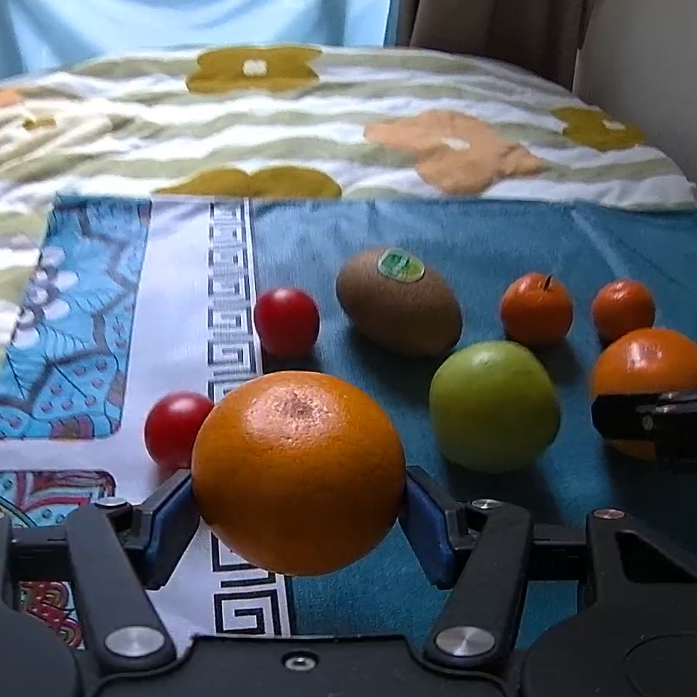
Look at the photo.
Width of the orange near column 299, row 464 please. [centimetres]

5.1 centimetres.

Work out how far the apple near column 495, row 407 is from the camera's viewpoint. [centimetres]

19.5 centimetres.

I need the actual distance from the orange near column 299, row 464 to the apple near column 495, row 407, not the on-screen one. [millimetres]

101 millimetres.

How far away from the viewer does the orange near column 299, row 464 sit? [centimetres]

12.3 centimetres.

